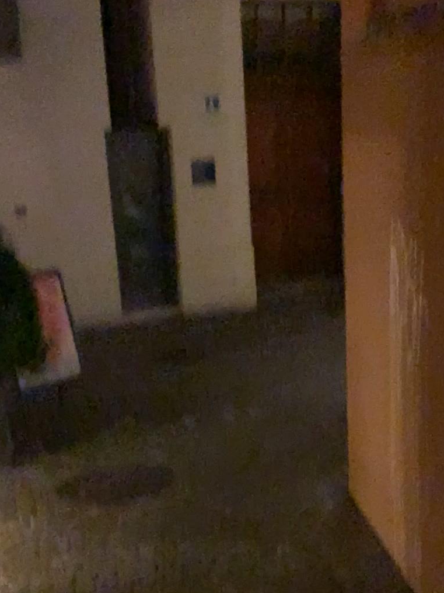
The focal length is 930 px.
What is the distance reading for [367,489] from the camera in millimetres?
4664

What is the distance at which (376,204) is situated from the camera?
13.7 feet

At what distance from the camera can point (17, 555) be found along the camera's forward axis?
480cm

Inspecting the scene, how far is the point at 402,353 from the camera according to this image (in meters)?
3.86

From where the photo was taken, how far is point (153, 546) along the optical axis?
485 cm

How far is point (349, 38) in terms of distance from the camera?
4423 millimetres

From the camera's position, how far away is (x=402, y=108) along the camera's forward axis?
377 cm
